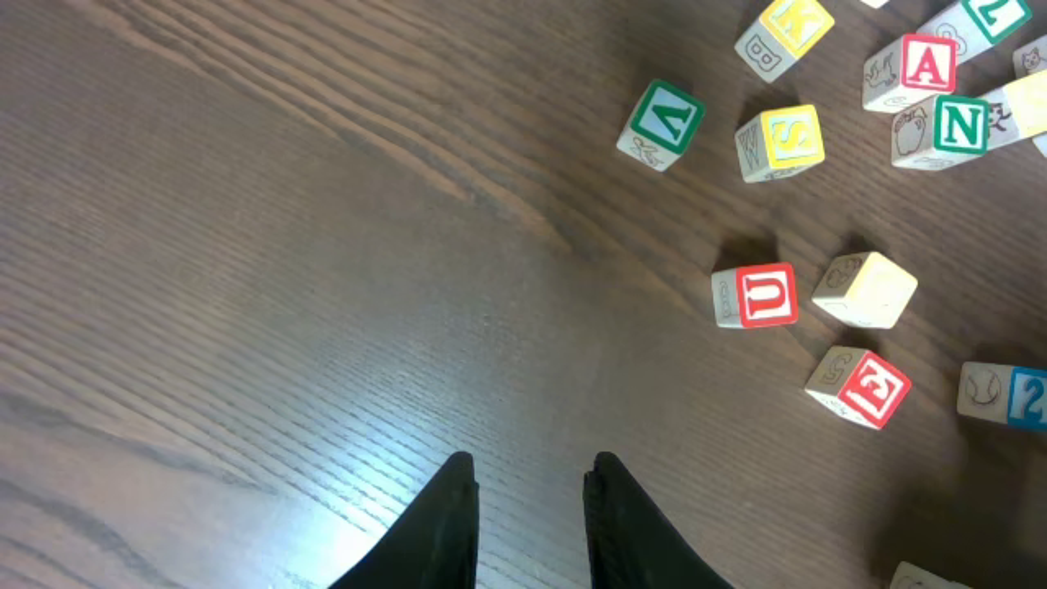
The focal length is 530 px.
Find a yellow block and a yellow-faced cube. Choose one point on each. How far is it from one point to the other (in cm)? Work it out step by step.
Yellow block: pixel (790, 125), depth ≈ 26.6 cm
Yellow-faced cube: pixel (862, 293), depth ≈ 26.5 cm
Offset in the image plane ≈ 9.2 cm
Depth offset = 26.6 - 26.5 = 0.1 cm
Distance = sqrt(offset in the image plane^2 + depth offset^2) = sqrt(9.2^2 + 0.1^2) = 9.2 cm
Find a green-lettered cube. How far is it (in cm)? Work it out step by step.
Location: (666, 115)
Edges: (642, 160), (681, 92)
Size in pixels = sqrt((681 - 642)^2 + (160 - 92)^2) = 78 px
Physical size ≈ 3.8 cm
Depth = focal length * physical size / size in pixels = 530 * 3.8 / 78 = 25.8 cm
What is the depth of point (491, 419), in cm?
28.4
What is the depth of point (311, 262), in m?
0.282
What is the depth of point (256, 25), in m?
0.285
